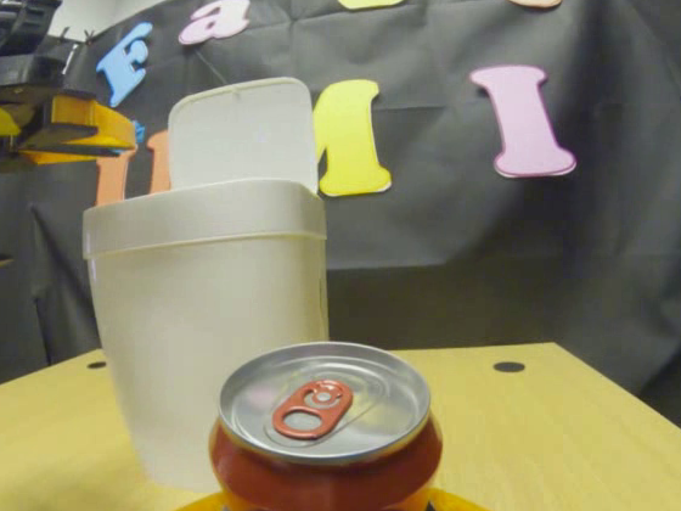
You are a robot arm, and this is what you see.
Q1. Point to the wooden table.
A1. <585, 453>

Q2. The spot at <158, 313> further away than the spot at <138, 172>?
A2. No

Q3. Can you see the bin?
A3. Yes

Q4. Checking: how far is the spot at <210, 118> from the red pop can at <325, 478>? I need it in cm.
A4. 51

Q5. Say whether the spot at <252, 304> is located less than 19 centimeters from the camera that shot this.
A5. No

